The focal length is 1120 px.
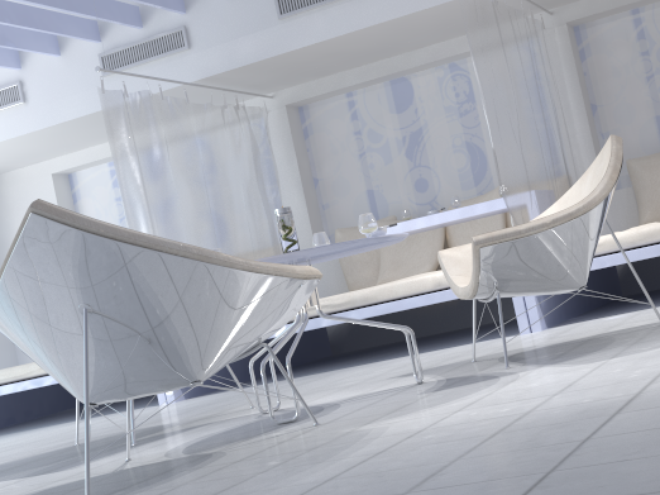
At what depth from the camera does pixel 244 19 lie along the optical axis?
7379mm

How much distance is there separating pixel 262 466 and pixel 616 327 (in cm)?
238

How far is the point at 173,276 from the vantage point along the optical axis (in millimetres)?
2956

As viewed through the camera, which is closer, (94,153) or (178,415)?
(178,415)

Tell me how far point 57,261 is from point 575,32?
17.9 feet

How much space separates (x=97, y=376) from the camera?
3.14m

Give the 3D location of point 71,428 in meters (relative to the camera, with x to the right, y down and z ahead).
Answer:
(-1.38, 0.97, 6.24)

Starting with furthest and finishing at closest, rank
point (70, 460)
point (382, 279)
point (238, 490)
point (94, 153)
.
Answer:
point (94, 153)
point (382, 279)
point (70, 460)
point (238, 490)

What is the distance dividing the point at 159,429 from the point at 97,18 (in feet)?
11.6

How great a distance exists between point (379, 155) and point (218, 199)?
1393 mm

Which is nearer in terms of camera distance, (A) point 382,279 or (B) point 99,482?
(B) point 99,482

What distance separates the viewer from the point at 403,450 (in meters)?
2.42

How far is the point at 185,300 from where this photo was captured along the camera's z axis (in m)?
2.99

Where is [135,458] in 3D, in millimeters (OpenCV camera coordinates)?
(-606, 665, 3630)

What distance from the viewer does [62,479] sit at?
3.51 meters

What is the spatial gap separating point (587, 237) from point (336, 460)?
171 centimetres

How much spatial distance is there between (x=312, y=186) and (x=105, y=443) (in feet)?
13.8

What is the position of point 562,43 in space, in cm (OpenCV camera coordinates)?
(157, -138, 745)

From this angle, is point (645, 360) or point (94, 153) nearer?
point (645, 360)

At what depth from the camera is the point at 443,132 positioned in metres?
8.07

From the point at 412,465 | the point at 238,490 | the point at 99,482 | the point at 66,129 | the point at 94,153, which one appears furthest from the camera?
the point at 94,153

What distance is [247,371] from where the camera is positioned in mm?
7236

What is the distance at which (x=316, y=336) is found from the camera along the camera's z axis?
8147 mm
